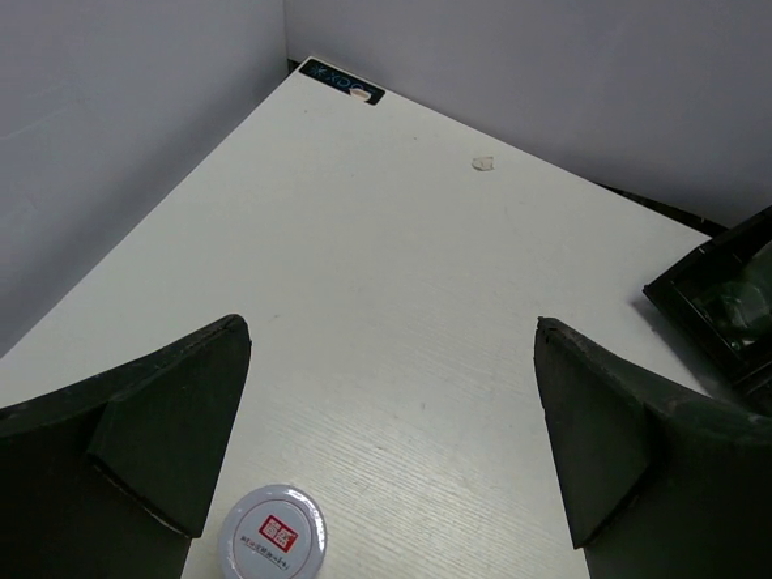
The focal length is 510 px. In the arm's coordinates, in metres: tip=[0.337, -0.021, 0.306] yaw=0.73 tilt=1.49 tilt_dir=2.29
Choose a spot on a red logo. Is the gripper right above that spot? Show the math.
Red logo: at (274, 529)
Spot straight below the gripper: (322, 509)
Error right in the picture ≈ -0.030 m
Error up in the picture ≈ -0.028 m
Picture right, in the arm's axes = (cos(yaw), sin(yaw)) = (cos(0.73), sin(0.73)) = (0.745, 0.667)
Picture up, in the arm's axes = (-sin(yaw), cos(yaw)) = (-0.667, 0.745)
Move = error right * picture right + error up * picture up = -0.030 * (0.745, 0.667) + (-0.028) * (-0.667, 0.745) = (-0.004, -0.041) m
New position = tip + move = (0.337, -0.021) + (-0.004, -0.041) = (0.333, -0.062) m
Distance to move = sqrt((-0.004)^2 + (-0.041)^2) = 0.041 m
Lined up (within 0.02 m)? 0.041 >= 0.02, so no
